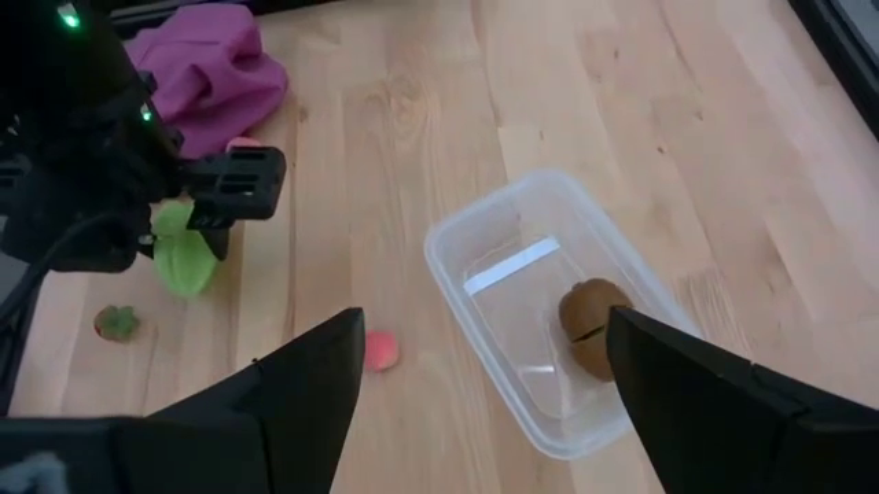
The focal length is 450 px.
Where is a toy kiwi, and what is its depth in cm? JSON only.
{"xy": [587, 302], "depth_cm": 28.8}
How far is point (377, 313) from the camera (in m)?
0.346
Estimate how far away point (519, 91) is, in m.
0.419
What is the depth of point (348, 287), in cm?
35.8
